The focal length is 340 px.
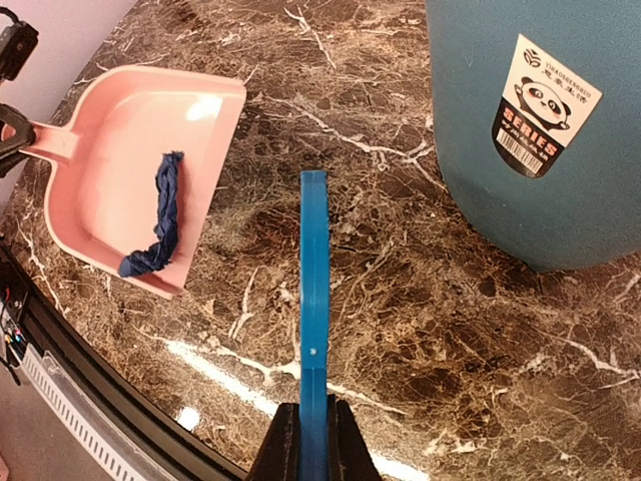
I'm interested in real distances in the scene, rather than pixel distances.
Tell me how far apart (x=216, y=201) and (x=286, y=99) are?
5.53 inches

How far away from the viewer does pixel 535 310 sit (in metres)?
0.24

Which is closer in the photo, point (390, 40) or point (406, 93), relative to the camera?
point (406, 93)

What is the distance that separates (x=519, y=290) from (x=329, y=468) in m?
0.25

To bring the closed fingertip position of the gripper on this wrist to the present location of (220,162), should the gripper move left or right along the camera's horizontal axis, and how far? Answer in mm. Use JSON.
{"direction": "left", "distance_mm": 57}

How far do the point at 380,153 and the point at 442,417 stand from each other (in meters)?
0.24

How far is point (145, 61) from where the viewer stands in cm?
48.6

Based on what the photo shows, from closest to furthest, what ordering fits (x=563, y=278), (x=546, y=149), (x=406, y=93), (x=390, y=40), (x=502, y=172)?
(x=546, y=149) → (x=502, y=172) → (x=563, y=278) → (x=406, y=93) → (x=390, y=40)

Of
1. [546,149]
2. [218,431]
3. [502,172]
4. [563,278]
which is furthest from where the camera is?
[218,431]

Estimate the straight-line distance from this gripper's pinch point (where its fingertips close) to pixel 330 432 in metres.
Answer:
0.02

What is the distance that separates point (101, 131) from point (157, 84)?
0.06m

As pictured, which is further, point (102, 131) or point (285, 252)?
point (285, 252)

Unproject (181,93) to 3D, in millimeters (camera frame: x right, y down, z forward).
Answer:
(-89, -102, 211)

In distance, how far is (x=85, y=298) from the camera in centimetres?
37.1

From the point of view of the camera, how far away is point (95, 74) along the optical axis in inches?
21.07

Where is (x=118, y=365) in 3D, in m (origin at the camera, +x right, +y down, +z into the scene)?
(-0.218, 0.140, 0.330)

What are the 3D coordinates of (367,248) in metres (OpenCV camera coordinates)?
(0.049, 0.006, 0.296)

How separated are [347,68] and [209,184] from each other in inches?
9.77

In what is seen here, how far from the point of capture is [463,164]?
187 millimetres

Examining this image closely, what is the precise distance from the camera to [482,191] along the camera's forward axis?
0.18 metres

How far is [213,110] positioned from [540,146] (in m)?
0.18

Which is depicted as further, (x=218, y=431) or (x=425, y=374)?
(x=218, y=431)

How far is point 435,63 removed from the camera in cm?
15.4

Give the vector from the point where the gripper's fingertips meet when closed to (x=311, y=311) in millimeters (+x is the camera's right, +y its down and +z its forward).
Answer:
(0, -34, -5)

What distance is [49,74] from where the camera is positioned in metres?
0.53

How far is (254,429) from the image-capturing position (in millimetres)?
274

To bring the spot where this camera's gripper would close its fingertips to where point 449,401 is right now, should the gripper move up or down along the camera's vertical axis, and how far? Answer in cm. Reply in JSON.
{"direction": "down", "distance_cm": 7.7}
